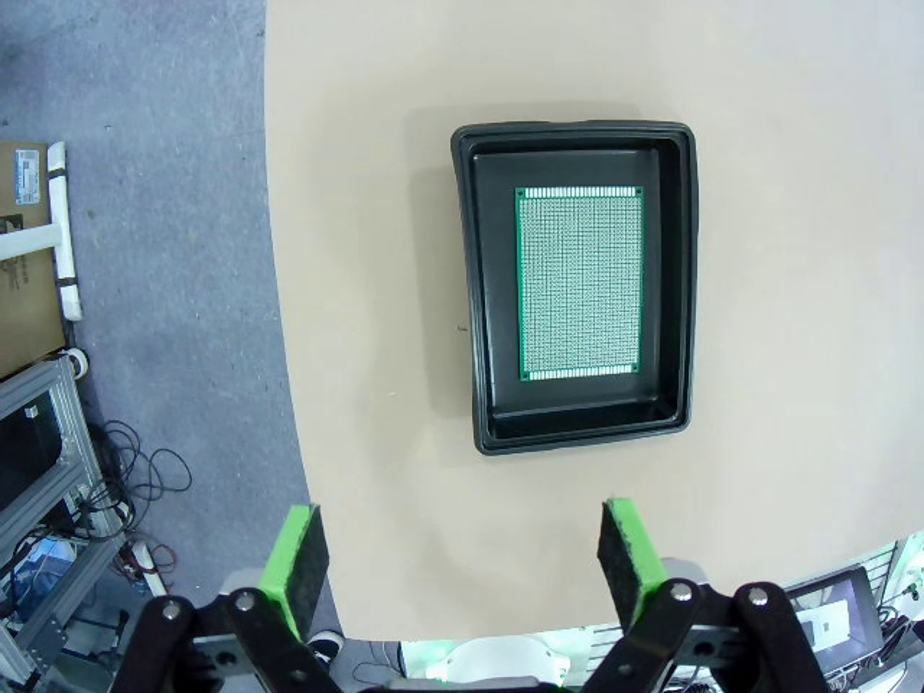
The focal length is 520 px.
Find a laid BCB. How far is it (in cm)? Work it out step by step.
Pixel: (582, 285)
Opposite edges: (579, 186), (579, 376)
Apparent size = 376 - 186 = 190 px
Actual size ≈ 11.9 cm
Depth = focal length × actual size / apparent size = 520 × 11.9 / 190 = 32.6 cm
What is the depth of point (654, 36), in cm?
26.6
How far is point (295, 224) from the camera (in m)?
0.296
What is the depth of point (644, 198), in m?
0.297
